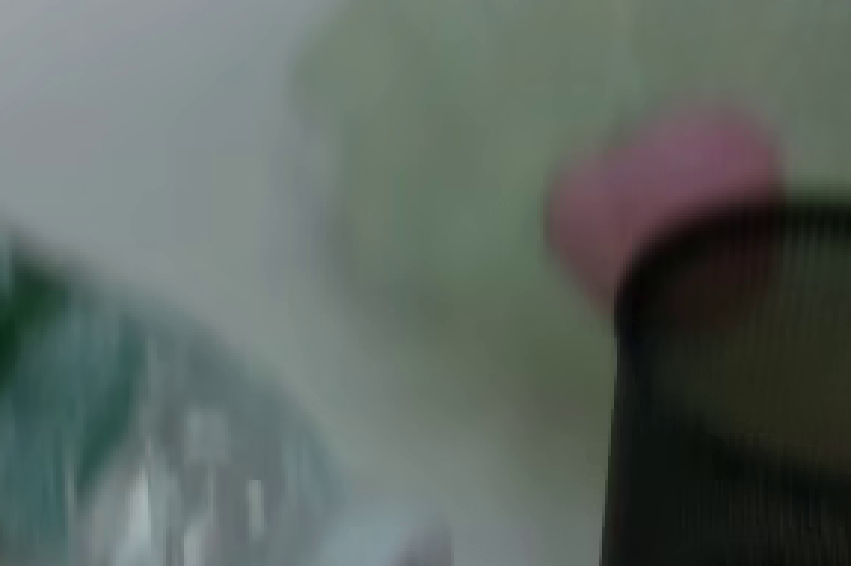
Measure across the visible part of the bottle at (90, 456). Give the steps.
Real size ~ 6.3 cm
Edges: (39, 561), (165, 305)
Size in pixels = sqrt((165 - 39)**2 + (561 - 305)**2) = 285 px
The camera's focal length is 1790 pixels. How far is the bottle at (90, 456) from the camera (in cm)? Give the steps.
Distance from the camera = focal length * real size / size in pixels = 1790 * 6.3 / 285 = 39.6 cm
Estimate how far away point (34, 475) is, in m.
0.378
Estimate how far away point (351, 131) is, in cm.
49.1
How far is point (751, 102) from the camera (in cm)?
55.9
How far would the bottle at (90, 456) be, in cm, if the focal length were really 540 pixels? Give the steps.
Distance from the camera = focal length * real size / size in pixels = 540 * 6.3 / 285 = 11.9 cm
